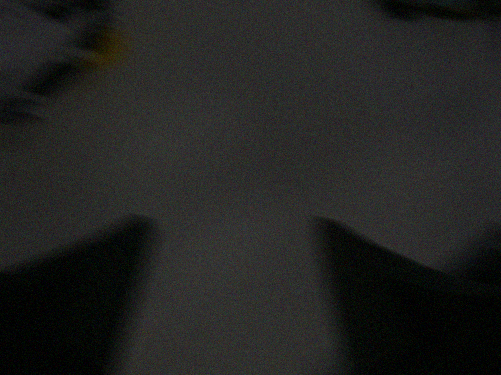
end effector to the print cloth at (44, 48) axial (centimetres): 12.1
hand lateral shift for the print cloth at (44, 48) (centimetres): left by 13.0
